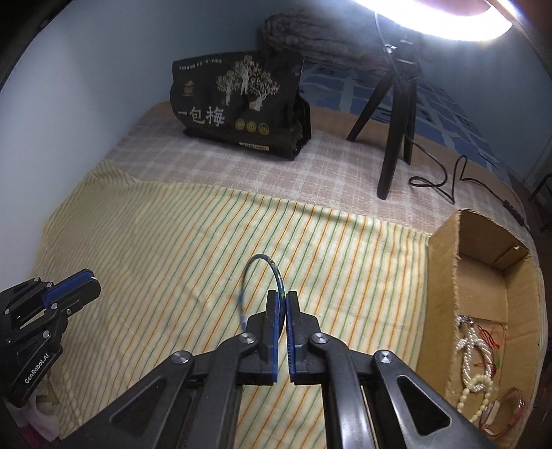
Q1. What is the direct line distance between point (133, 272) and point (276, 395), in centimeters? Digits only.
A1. 19.0

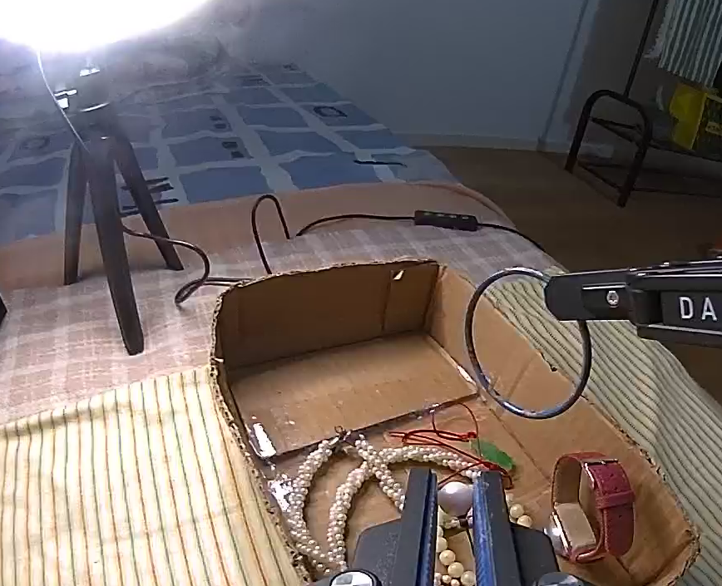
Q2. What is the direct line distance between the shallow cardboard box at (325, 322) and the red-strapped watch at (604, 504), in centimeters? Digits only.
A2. 21.3

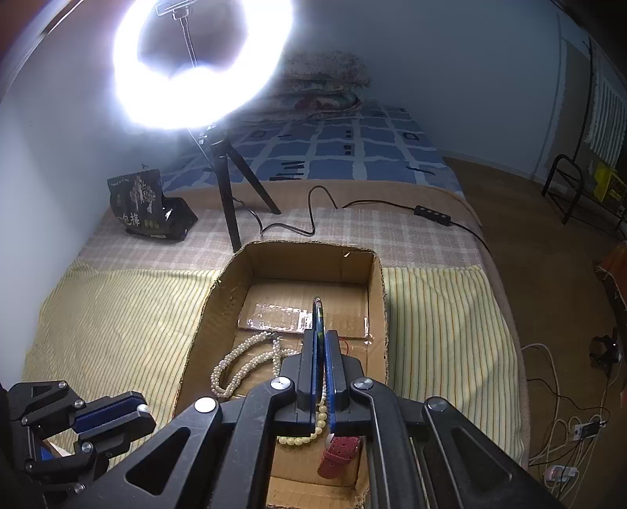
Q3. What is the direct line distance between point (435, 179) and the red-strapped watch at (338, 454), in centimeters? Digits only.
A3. 59.0

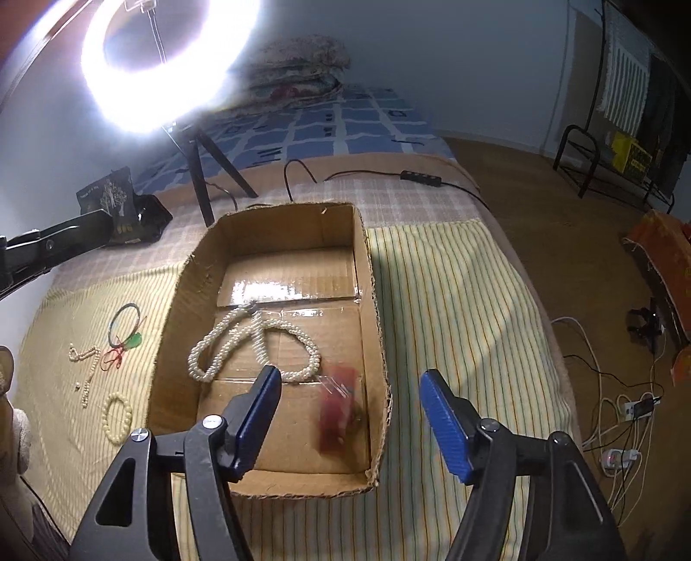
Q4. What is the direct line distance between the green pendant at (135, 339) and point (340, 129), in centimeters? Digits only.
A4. 69.3

